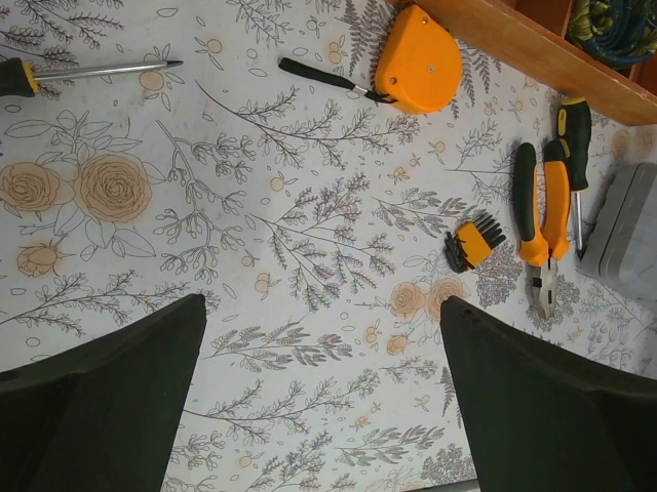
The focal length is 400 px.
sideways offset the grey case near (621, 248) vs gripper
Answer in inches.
10.8 inches right
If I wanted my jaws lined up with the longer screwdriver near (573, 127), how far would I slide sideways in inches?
8.5 inches right
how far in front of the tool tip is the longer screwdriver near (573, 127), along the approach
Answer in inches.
8.7 inches
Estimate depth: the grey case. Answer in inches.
14.4 inches
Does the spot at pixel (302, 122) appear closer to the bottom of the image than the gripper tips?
no
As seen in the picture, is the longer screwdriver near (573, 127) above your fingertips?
yes
